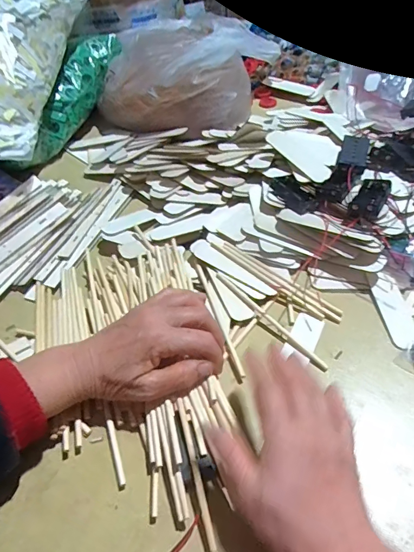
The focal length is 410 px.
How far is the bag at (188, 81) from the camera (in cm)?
68.8
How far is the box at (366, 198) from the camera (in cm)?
44.9
